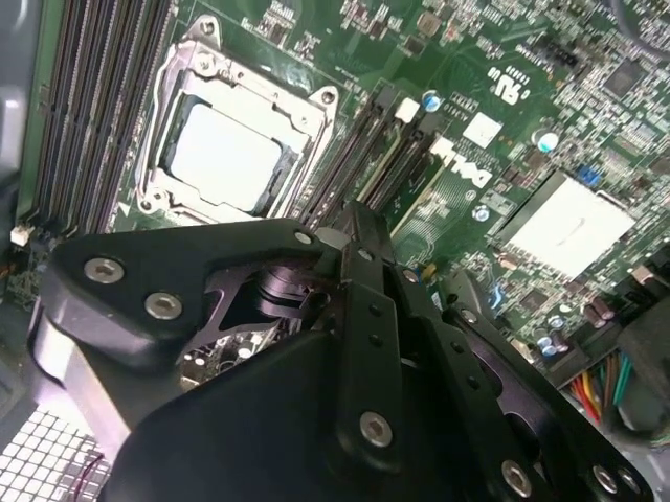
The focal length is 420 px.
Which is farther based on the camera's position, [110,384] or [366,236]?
[366,236]

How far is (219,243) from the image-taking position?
9.5cm

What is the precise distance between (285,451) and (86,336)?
3.7cm

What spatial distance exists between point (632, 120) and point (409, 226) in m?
0.11

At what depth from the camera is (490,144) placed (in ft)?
0.61

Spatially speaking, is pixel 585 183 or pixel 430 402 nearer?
pixel 430 402

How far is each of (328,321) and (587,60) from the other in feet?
0.51

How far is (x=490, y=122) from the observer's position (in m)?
0.18

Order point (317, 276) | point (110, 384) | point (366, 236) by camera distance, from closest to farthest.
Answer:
point (110, 384) < point (317, 276) < point (366, 236)

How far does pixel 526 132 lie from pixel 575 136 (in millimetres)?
22

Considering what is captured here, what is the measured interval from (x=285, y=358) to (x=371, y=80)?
0.446ft

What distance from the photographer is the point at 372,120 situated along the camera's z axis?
0.18 metres

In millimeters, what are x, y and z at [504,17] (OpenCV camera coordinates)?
(67, -90, 160)

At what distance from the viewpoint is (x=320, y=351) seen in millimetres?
84

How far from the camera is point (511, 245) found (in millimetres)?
208

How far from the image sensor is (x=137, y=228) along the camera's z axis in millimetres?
222

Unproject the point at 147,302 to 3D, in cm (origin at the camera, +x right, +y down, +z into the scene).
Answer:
(-3.2, 0.9, 7.1)

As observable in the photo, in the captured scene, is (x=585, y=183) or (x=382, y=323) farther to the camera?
(x=585, y=183)

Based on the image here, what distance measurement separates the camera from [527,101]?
0.18m

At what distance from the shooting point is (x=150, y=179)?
202mm

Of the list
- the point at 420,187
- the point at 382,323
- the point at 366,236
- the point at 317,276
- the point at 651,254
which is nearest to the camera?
the point at 382,323

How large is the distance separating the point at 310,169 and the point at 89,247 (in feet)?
0.43

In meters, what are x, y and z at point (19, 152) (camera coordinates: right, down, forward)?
(-0.155, -0.047, 0.202)
